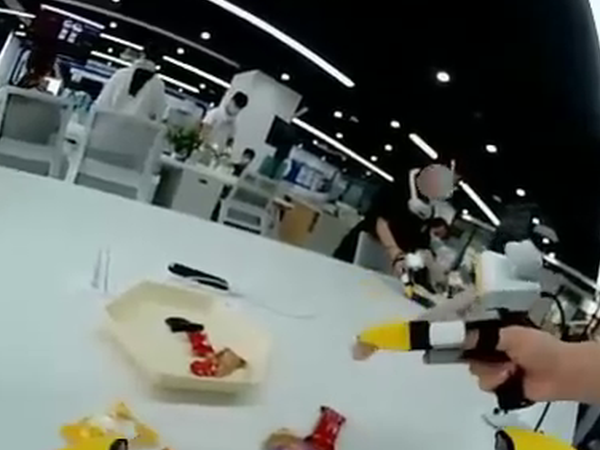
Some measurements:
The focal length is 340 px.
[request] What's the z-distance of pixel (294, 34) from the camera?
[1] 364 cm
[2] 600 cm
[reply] 1
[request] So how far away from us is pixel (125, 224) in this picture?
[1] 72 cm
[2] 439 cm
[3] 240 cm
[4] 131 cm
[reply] 1
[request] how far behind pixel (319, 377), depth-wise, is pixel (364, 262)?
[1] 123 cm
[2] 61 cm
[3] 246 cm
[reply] 1
